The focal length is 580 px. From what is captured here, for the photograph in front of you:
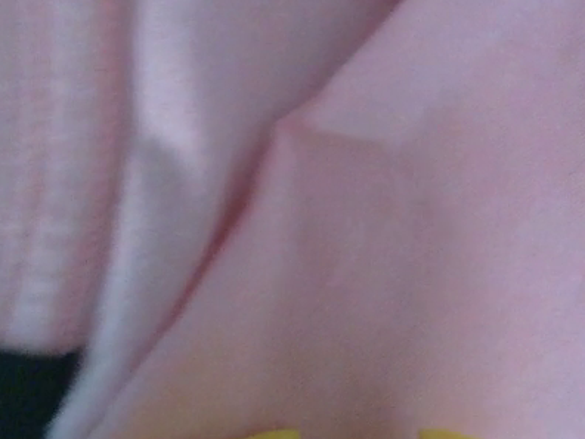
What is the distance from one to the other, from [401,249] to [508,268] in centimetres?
2.1

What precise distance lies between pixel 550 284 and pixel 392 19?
5.3cm

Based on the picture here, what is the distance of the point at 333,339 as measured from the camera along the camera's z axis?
93 mm

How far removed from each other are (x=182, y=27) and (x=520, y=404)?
0.085 m

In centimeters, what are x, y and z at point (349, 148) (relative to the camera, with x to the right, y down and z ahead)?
(0.9, -1.1, 8.8)

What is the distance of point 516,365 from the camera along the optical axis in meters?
0.101

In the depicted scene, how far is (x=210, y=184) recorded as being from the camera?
85mm

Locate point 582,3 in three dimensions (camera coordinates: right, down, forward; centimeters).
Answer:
(4.7, -3.5, 9.1)

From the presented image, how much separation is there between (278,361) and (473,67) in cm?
5.6

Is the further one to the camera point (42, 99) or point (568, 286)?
point (568, 286)

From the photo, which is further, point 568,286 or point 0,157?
point 568,286

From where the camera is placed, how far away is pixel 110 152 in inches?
3.21

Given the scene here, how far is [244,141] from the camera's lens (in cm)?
8.5

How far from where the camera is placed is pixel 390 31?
0.282ft

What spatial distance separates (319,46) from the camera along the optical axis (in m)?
0.084

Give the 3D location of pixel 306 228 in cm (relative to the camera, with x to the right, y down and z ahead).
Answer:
(0.2, 0.1, 8.9)

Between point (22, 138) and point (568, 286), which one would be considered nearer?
point (22, 138)

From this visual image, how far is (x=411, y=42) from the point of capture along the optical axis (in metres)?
0.087

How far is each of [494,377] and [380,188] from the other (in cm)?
4.1

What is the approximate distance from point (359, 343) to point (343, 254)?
0.051ft

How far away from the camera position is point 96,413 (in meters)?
0.088
